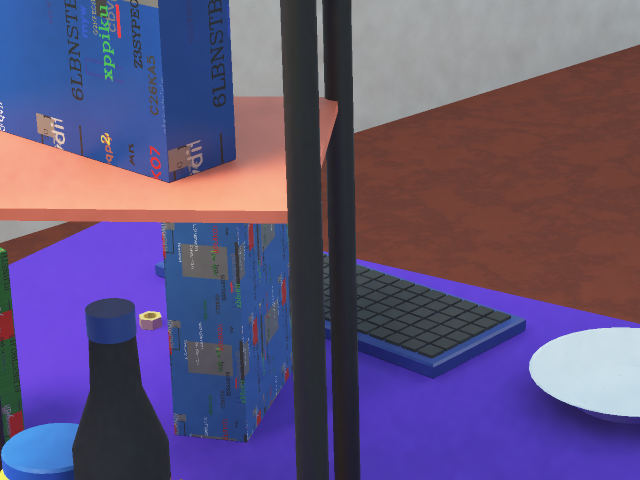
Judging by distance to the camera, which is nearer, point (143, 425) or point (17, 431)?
point (143, 425)

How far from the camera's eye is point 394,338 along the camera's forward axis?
150.9 cm

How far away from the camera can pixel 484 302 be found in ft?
5.31

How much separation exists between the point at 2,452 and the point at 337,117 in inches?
12.28

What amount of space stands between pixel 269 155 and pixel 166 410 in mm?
454

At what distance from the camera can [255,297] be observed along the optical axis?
4.476ft

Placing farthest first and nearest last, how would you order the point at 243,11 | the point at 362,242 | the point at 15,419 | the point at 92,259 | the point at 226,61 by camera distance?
the point at 243,11 > the point at 362,242 > the point at 92,259 > the point at 15,419 > the point at 226,61

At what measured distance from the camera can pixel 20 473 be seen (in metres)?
1.11

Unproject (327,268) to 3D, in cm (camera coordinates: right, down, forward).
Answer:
(0.7, 2.8, 166.3)

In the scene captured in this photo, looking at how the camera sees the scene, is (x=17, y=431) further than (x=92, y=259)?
No

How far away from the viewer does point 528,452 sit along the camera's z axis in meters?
1.34

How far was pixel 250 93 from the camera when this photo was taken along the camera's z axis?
4650 mm

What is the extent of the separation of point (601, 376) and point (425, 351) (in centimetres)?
15.1

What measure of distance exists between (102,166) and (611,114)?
417.7 centimetres

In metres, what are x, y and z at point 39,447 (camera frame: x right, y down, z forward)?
(-0.185, 0.137, 1.132)

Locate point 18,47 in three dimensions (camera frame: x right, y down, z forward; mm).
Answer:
(-184, -118, 1048)

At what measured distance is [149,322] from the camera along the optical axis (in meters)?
1.58

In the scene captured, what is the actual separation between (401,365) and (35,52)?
56.0 cm

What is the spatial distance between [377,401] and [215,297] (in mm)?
188

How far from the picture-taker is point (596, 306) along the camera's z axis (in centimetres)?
377.0

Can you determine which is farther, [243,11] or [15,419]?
[243,11]

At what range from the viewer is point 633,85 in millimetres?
5334

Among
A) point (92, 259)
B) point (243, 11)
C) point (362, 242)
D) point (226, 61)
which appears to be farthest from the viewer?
point (243, 11)
